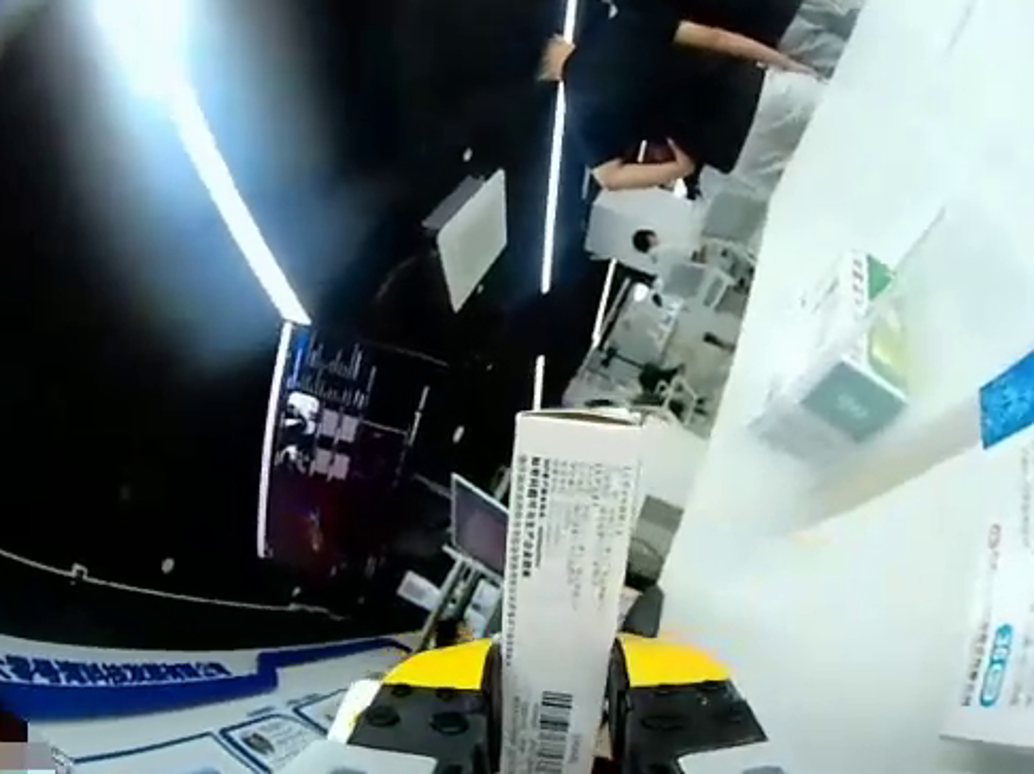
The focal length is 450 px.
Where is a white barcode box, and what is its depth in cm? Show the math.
Pixel: (575, 460)
Opposite edges: (505, 602), (618, 611)
Size in the image = sqrt((618 - 505)^2 + (611 - 602)^2) = 113 px
Physical size: about 2.7 cm
Depth = focal length * physical size / size in the image = 450 * 2.7 / 113 = 10.8 cm
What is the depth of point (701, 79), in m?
0.968
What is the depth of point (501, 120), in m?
2.950
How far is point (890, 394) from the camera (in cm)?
20.4
